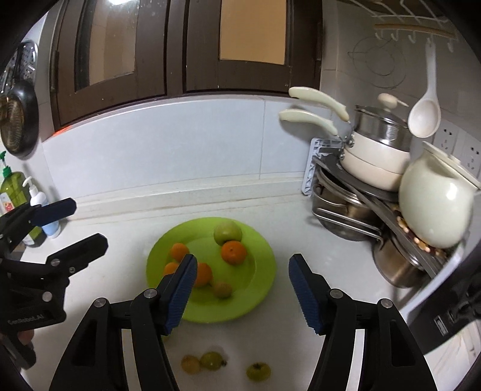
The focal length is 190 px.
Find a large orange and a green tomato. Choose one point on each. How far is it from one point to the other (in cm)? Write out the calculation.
Large orange: at (233, 251), depth: about 29.6 cm
Green tomato: at (228, 231), depth: about 32.1 cm
Offset across the image: about 3.2 cm
Depth offset = 32.1 - 29.6 = 2.5 cm
Total distance = sqrt(offset across the image^2 + depth offset^2) = sqrt(3.2^2 + 2.5^2) = 4.1 cm
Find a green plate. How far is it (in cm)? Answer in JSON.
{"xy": [251, 280], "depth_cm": 28.3}
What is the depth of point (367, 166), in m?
0.286
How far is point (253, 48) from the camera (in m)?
0.336
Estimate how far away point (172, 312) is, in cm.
6.9
